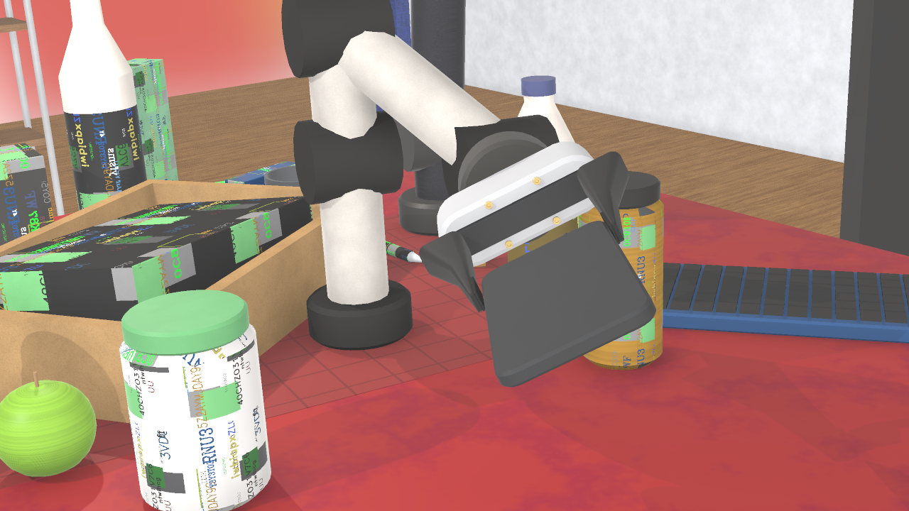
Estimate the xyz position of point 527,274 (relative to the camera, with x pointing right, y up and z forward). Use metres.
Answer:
(0.038, -0.010, 0.612)

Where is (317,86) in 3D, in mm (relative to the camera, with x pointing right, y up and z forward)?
(-108, 133, 922)

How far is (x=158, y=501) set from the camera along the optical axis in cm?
72.8

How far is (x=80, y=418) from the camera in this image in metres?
0.78

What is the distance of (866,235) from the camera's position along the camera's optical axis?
2458 millimetres

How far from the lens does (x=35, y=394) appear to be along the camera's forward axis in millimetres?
770

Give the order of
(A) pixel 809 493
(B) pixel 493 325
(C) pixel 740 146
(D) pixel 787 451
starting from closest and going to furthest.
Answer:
(B) pixel 493 325 < (A) pixel 809 493 < (D) pixel 787 451 < (C) pixel 740 146

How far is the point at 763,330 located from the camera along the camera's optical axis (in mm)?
959

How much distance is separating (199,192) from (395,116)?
1.249 feet

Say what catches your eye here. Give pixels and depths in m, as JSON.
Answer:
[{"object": "box", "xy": [145, 255], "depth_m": 0.903}]

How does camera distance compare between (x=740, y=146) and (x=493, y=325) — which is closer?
(x=493, y=325)

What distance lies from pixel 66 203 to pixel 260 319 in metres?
3.20

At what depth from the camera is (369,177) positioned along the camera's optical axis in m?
0.94

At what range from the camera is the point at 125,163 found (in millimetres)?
1249

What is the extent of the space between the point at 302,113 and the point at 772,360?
4.46 metres

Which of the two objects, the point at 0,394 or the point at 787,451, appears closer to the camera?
the point at 787,451

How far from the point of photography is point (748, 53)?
13.777 feet

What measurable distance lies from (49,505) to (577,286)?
0.40 m
